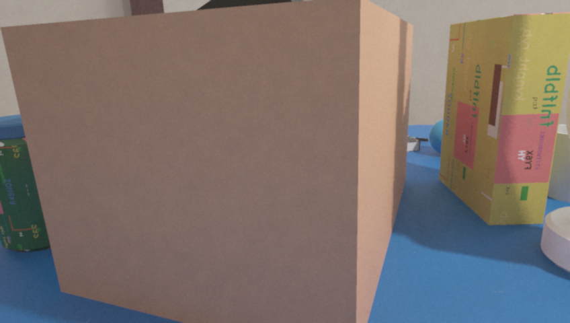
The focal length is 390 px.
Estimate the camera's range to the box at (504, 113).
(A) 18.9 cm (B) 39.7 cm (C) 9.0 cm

B

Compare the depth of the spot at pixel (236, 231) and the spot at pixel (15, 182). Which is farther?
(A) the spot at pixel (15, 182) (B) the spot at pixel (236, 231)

A

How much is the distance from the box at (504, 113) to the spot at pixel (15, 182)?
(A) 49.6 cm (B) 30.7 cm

A

